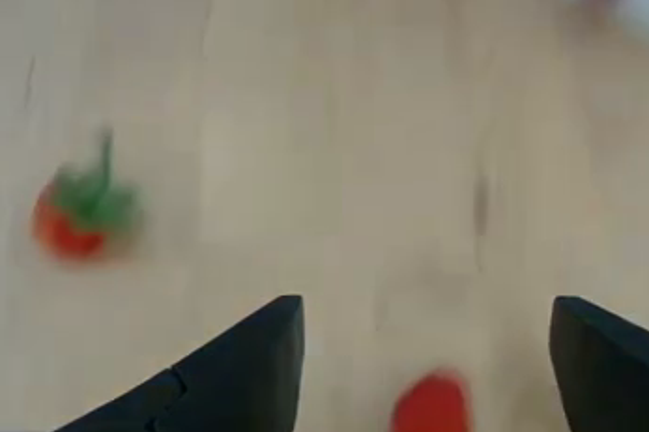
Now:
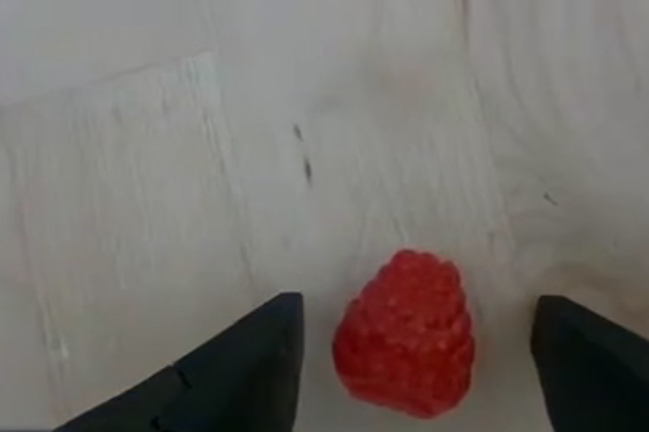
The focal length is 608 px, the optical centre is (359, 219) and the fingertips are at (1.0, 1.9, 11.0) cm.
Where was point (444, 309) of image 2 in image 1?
[457, 403]
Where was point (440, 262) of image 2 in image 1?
[457, 383]
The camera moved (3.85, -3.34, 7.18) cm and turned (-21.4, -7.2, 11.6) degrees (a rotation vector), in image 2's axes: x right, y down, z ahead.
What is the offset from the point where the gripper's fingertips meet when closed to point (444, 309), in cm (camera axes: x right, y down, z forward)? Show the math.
Same point in image 1: (457, 403)
Lens distortion: small
Without the rotation = (457, 403) rotated by (21.4, 7.2, -11.6) degrees = (545, 143)
Shift in y = 143 - 309 = -166 px
Pixels from centre = 143 - 219 = -76 px
Depth = (focal length × move down - pixels from centre × move ahead) / shift = (608 × (-3.34) - (-76) × 7.18) / (-166) = (-2030.72 - (-545.68)) / (-166) = -1485.04 / (-166) = 8.9 cm
Right of the camera = (x - centre x) × depth / focal length = (444 - 359) × 8.9 / 608 = 1.2 cm
Down from the camera = (y - centre y) × depth / focal length = (309 - 219) × 8.9 / 608 = 1.3 cm
From the fingertips = (right, down, depth) - fingertips = (1.2, 1.3, 8.9) - (1.0, 1.9, 11.0) = (0.2, -0.6, -2.1) cm
Between the fingers? maybe
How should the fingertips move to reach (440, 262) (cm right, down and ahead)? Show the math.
Same point in image 1: (457, 383)
Lens distortion: small
Without the rotation = (457, 383) rotated by (21.4, 7.2, -11.6) degrees = (543, 123)
Shift in y = 123 - 262 = -139 px
Pixels from centre = 123 - 219 = -96 px
Depth = (focal length × move down - pixels from centre × move ahead) / shift = (608 × (-3.34) - (-96) × 7.18) / (-139) = (-2030.72 - (-689.28)) / (-139) = -1341.44 / (-139) = 9.7 cm
Right of the camera = (x - centre x) × depth / focal length = (440 - 359) × 9.7 / 608 = 1.3 cm
Down from the camera = (y - centre y) × depth / focal length = (262 - 219) × 9.7 / 608 = 0.7 cm
From the fingertips = (right, down, depth) - fingertips = (1.3, 0.7, 9.7) - (1.0, 1.9, 11.0) = (0.3, -1.2, -1.3) cm
Between the fingers? maybe
